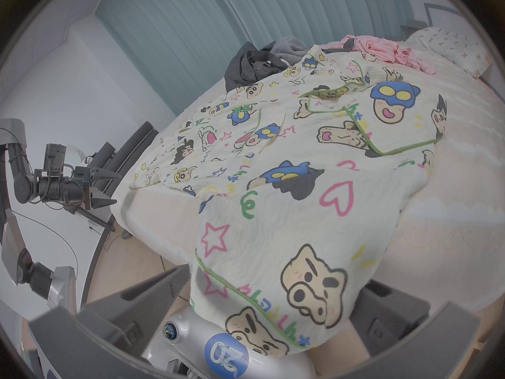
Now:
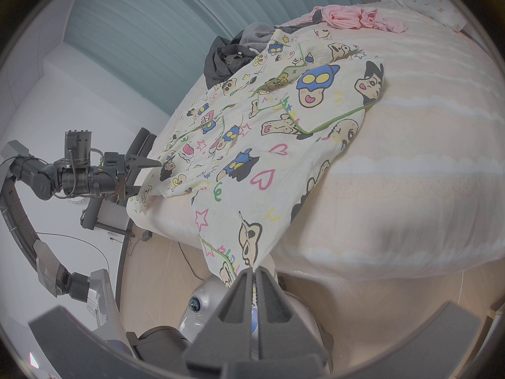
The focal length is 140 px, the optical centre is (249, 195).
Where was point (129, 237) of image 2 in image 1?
[108, 230]
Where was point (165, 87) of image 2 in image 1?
[178, 86]
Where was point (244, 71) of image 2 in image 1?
[272, 79]
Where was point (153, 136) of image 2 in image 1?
[156, 132]
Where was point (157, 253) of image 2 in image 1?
[134, 255]
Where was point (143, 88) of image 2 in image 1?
[157, 82]
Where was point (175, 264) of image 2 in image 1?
[152, 271]
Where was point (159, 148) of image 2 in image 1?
[160, 143]
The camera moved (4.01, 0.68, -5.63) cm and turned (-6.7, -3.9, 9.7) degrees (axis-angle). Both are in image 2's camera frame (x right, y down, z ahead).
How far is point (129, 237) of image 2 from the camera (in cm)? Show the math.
Same point in image 1: (108, 230)
Lens distortion: too large to triangulate
Estimated depth ~ 168.0 cm
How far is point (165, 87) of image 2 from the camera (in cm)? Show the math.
Same point in image 1: (178, 86)
Lens distortion: too large to triangulate
Estimated depth ~ 151.2 cm
